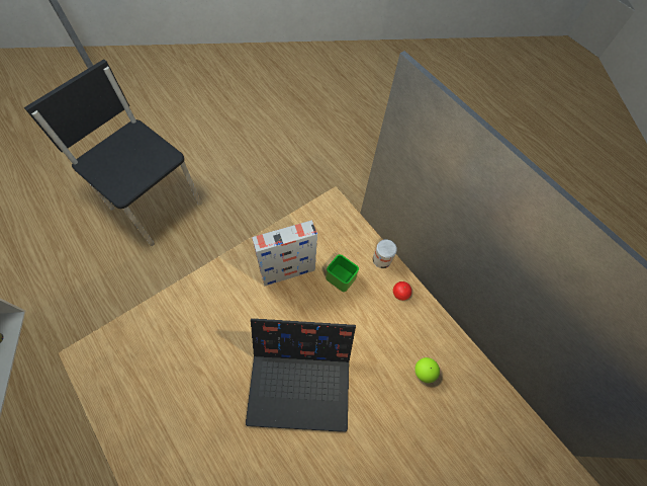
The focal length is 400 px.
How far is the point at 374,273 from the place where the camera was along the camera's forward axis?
1.54 metres

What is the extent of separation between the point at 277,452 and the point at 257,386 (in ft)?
0.68

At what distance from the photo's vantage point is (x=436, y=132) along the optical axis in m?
1.35

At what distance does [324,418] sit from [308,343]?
0.24m

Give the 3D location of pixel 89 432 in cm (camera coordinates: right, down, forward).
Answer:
(-114.3, 92.6, 197.2)

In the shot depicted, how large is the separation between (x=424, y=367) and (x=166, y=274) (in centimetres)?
162.7

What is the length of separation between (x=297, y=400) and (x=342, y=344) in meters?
0.23

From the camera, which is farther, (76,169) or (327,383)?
(76,169)

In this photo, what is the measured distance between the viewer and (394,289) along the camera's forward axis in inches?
57.92

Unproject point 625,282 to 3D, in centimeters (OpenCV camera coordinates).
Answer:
(78.9, 10.4, 105.5)

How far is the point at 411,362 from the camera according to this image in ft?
4.60

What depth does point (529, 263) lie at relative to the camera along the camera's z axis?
51.71 inches

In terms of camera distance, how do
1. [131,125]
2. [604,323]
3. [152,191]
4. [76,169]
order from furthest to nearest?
[152,191], [131,125], [76,169], [604,323]

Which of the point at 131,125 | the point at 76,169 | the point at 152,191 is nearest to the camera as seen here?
the point at 76,169

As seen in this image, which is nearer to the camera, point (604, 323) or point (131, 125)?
point (604, 323)

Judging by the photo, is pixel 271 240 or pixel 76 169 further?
pixel 76 169

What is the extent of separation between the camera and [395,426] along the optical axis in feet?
4.30

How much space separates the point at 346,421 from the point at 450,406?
35.4cm

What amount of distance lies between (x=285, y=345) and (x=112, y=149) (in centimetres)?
155.5

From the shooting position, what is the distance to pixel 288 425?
1.29 m

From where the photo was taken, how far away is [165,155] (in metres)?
2.16

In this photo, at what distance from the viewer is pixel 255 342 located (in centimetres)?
132.2

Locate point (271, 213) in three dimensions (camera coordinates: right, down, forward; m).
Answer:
(-0.331, -0.190, 2.565)
